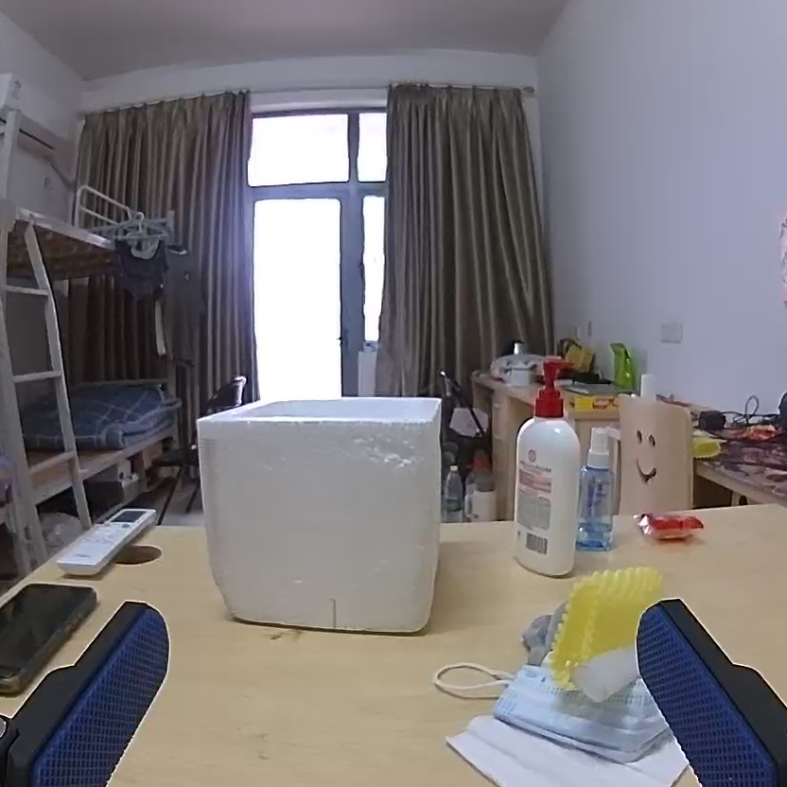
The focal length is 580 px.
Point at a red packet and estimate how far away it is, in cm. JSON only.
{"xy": [671, 526], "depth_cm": 59.0}
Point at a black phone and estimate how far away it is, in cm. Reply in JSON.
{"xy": [19, 636], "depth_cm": 35.1}
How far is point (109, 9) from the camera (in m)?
2.517
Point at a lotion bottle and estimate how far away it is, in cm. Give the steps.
Location: (547, 484)
Edge pixels: (542, 574), (553, 358)
Apparent size = sqrt((553 - 542)^2 + (574 - 358)^2) = 216 px
Actual size: about 20.0 cm
Distance = focal length * actual size / apparent size = 580 * 20.0 / 216 = 53.7 cm
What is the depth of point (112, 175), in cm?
347.1
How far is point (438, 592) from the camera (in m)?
0.499
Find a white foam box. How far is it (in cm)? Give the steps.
Location: (323, 512)
Edge pixels: (203, 515), (441, 515)
Apparent size = 441 - 203 = 238 px
Actual size: about 17.6 cm
Distance = focal length * actual size / apparent size = 580 * 17.6 / 238 = 42.9 cm
